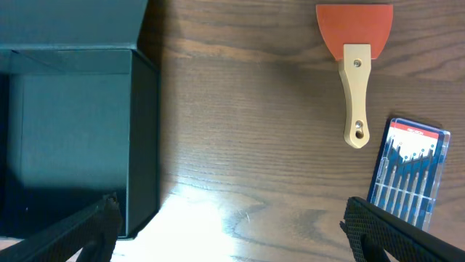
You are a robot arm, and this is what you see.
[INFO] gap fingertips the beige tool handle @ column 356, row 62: 0.276 meters.
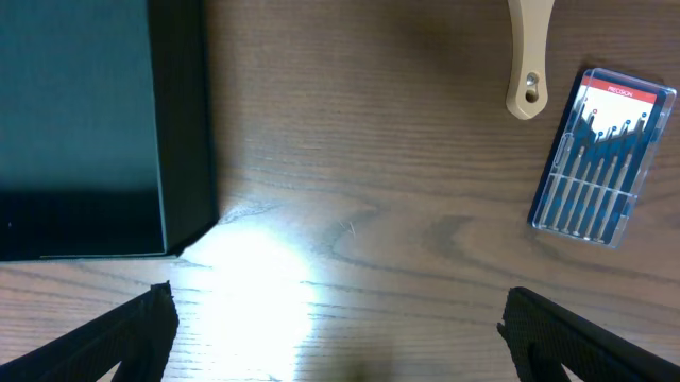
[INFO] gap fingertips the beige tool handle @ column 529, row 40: 0.256 meters.
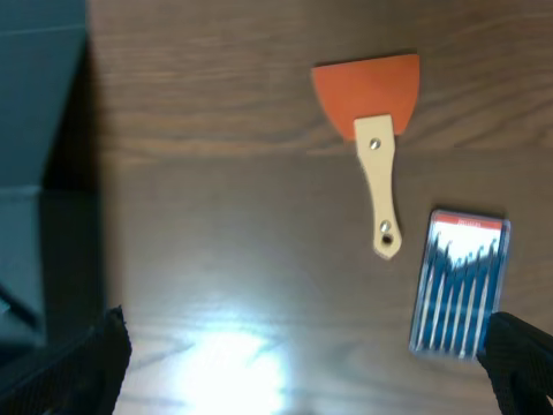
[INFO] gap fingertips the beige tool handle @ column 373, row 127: 0.270 meters.
